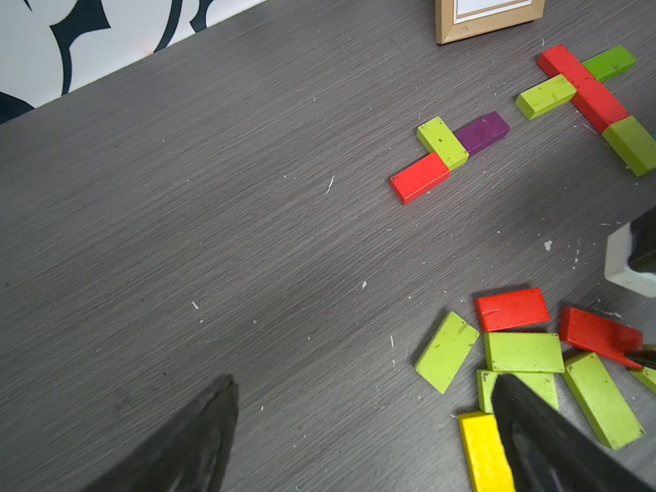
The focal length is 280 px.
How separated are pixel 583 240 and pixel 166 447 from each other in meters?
0.347

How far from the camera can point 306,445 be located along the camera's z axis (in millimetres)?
247

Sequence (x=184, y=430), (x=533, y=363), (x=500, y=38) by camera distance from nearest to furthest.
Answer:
(x=184, y=430) < (x=533, y=363) < (x=500, y=38)

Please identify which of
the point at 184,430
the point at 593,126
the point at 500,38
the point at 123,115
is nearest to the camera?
the point at 184,430

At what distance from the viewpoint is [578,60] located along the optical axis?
0.309 meters

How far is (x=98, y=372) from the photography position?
0.305 metres

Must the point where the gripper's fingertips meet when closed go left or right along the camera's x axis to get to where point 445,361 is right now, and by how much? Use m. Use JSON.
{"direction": "right", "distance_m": 0.091}

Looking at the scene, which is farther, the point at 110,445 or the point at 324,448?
the point at 110,445

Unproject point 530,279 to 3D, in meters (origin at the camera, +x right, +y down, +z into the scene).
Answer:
(0.198, 0.031, 0.246)

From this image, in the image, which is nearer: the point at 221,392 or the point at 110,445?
the point at 221,392

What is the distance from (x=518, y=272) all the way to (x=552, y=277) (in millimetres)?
32

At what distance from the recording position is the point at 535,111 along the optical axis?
0.286 meters

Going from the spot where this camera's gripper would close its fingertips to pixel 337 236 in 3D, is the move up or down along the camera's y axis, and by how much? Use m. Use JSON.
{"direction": "up", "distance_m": 0.058}

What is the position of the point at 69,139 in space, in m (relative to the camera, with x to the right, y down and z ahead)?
(-0.353, -0.139, 0.422)

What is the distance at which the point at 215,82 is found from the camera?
40.9 centimetres

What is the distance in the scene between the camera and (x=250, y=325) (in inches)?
11.36

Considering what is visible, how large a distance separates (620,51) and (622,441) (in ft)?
1.320

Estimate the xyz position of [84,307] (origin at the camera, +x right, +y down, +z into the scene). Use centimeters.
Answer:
(-25.7, 6.1, 33.1)

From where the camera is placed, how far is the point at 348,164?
1.064ft

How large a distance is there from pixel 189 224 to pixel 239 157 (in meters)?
0.096

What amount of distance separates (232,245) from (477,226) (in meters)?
0.267

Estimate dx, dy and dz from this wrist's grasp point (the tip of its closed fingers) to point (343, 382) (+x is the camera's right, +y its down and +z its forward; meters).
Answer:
(0.004, 0.069, 0.159)

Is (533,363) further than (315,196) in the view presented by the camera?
No

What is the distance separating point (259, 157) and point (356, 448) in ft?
1.009

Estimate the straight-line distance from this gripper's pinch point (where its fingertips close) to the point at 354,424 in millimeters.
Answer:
178

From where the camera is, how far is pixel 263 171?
34.3 cm

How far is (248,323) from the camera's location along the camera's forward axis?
0.951 ft
